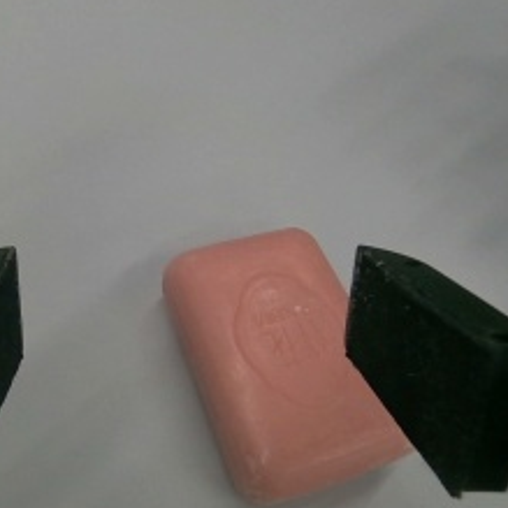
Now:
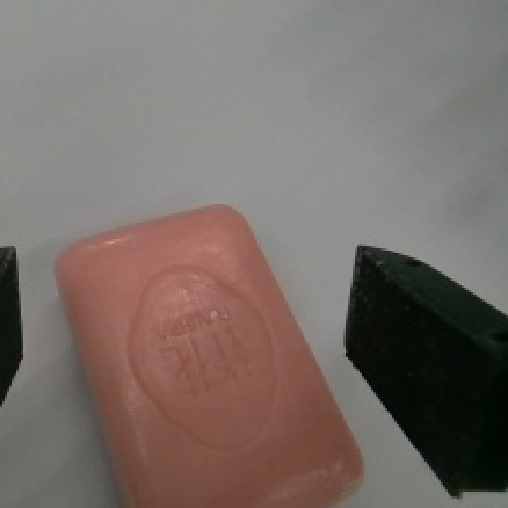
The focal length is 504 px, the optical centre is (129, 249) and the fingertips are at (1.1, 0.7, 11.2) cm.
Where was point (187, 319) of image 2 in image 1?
[277, 311]
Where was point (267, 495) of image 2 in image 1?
[350, 443]
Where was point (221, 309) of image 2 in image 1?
[303, 304]
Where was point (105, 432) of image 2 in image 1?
[213, 398]
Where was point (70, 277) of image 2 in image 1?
[180, 280]
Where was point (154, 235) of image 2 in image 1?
[246, 248]
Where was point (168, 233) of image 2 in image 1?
[256, 246]
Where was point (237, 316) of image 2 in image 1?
[316, 310]
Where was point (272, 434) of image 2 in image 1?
[350, 398]
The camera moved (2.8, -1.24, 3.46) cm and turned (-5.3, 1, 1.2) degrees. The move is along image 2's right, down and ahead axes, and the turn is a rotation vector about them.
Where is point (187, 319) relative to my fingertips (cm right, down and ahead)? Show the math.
In image 1: (277, 311)
Lens distortion: small
Corrected for the turn = (277, 311) rotated by (5.3, -1, -1.2) degrees = (267, 261)
Parallax in x = 267 − 187 = 80 px
Pixels from centre = 267 − 129 = 138 px
Depth = (focal length × move right − pixels from centre × move ahead) / parallax = (504 × 2.8 − 138 × 3.46) / 80 = (1411.2 − 477.48) / 80 = 933.72 / 80 = 11.7 cm
Right of the camera = (x − centre x) × depth / focal length = (187 − 129) × 11.7 / 504 = 1.3 cm
Down from the camera = (y − centre y) × depth / focal length = (319 − 249) × 11.7 / 504 = 1.6 cm
From the fingertips = (right, down, depth) − fingertips = (1.3, 1.6, 11.7) − (1.1, 0.7, 11.2) = (0.2, 0.9, 0.5) cm
Between the fingers? maybe
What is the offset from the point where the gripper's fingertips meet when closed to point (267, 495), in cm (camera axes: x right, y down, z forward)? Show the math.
In image 1: (350, 443)
Lens distortion: small
Corrected for the turn = (350, 443) rotated by (5.3, -1, -1.2) degrees = (337, 386)
Parallax in y = 386 − 495 = -109 px
Pixels from centre = 386 − 249 = 137 px
Depth = (focal length × move down − pixels from centre × move ahead) / parallax = (504 × (-1.24) − 137 × 3.46) / (-109) = (-624.96 − 474.02) / (-109) = -1098.98 / (-109) = 10.1 cm
Right of the camera = (x − centre x) × depth / focal length = (267 − 129) × 10.1 / 504 = 2.8 cm
Down from the camera = (y − centre y) × depth / focal length = (495 − 249) × 10.1 / 504 = 4.9 cm
From the fingertips = (right, down, depth) − fingertips = (2.8, 4.9, 10.1) − (1.1, 0.7, 11.2) = (1.7, 4.2, -1.1) cm
Between the fingers? no
